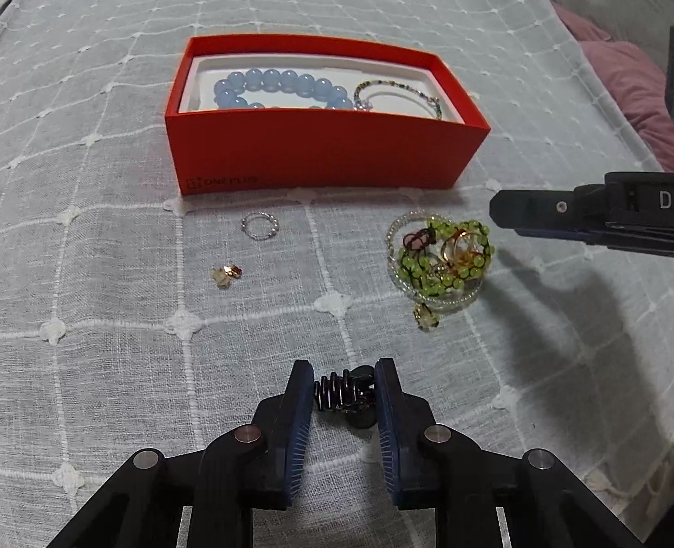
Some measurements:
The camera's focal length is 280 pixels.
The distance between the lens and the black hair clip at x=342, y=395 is 4.6 in.
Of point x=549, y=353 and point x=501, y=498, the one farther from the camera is point x=549, y=353.
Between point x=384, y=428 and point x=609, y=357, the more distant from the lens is point x=609, y=357.
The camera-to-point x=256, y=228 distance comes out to 6.8 in.
